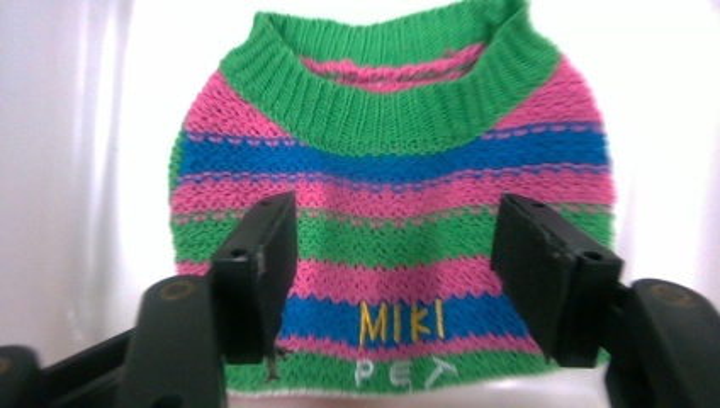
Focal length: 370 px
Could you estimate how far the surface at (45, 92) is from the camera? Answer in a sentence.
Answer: Seen from the camera, the surface at (45, 92) lies at a depth of 0.144m.
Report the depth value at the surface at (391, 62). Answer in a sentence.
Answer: The camera is separated from the surface at (391, 62) by 0.140m.
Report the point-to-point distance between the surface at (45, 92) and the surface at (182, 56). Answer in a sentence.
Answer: Between the surface at (45, 92) and the surface at (182, 56), the distance is 0.054m.
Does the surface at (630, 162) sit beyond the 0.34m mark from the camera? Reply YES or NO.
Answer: NO.
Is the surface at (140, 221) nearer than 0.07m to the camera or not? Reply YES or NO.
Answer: NO.
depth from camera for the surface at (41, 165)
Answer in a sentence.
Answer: The camera is separated from the surface at (41, 165) by 0.145m.
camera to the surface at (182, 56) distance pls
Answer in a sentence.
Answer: The surface at (182, 56) appears at a camera distance of 0.149m.
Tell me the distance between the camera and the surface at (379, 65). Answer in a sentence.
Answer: From the viewpoint of this photo, the surface at (379, 65) is 0.139m away.
